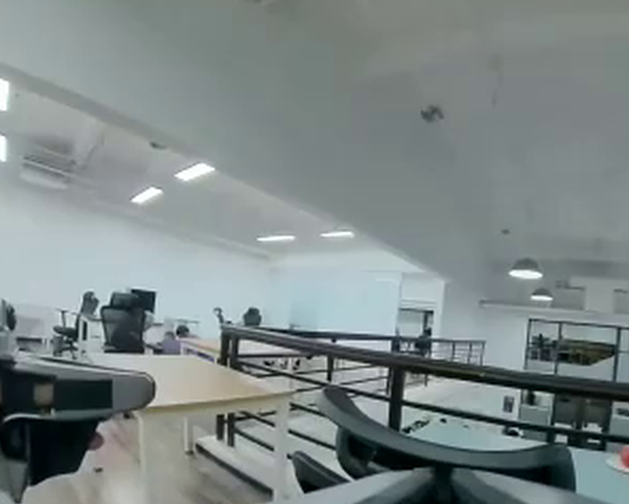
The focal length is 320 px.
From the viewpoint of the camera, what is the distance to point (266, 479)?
1.933 m

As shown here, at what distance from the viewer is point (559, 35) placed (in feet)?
6.630

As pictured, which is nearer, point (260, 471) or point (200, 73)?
point (260, 471)

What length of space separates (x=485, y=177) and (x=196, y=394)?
191.08 inches

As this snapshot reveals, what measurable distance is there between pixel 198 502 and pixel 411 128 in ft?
14.759

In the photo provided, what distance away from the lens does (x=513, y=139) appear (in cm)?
360.8

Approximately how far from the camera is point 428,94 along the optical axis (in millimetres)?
3479

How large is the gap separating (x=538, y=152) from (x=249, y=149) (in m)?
3.557

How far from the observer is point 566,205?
438.9 cm

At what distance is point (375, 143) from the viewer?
3837 mm

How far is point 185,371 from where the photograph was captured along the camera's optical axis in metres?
2.056

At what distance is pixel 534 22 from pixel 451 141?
215.4cm

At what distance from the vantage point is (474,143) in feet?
13.091

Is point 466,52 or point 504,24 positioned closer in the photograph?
point 504,24

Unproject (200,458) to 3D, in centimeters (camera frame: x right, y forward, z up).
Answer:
(-102.8, 239.1, -157.4)

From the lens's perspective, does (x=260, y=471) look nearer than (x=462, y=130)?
Yes

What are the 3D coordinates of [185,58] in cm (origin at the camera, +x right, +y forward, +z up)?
(-99.9, 235.1, 138.9)

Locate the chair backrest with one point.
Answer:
[436,454]
